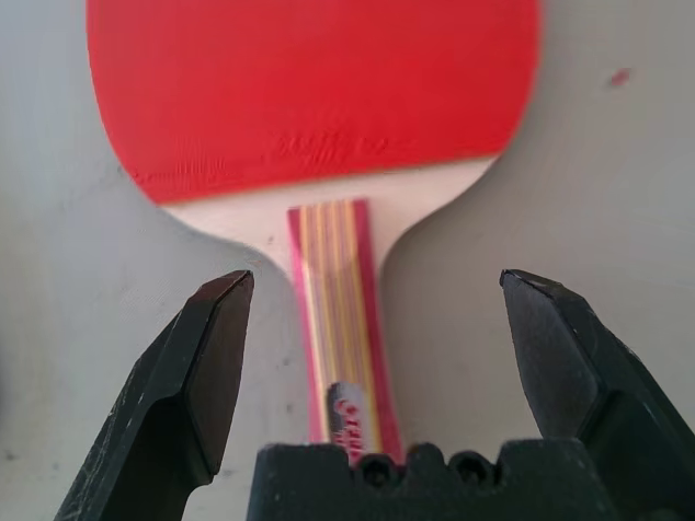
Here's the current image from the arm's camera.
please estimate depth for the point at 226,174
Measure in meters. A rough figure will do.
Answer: Maybe 0.14 meters.
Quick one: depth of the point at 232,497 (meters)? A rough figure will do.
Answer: I'd estimate 0.15 meters.
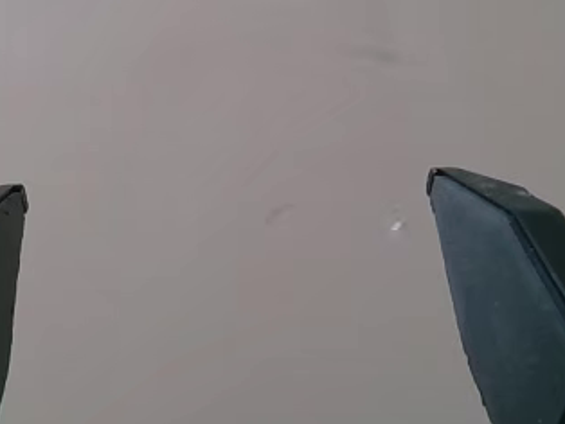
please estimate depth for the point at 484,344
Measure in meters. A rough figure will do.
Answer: Maybe 0.11 meters.
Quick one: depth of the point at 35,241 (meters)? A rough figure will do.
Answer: I'd estimate 0.20 meters.
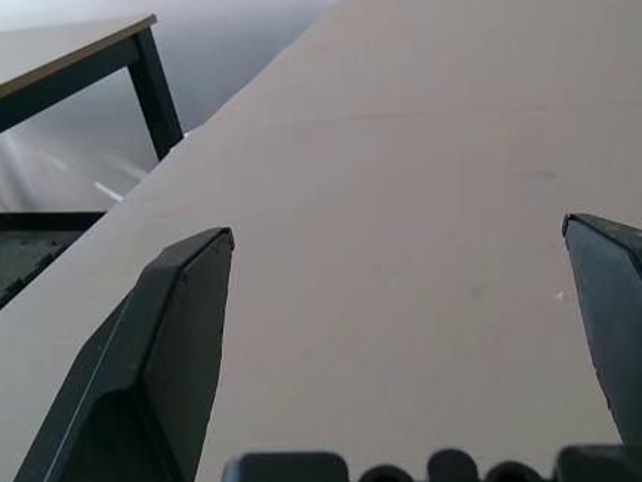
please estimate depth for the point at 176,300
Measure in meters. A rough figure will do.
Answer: Maybe 0.10 meters.
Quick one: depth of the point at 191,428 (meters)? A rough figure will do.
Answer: I'd estimate 0.10 meters.
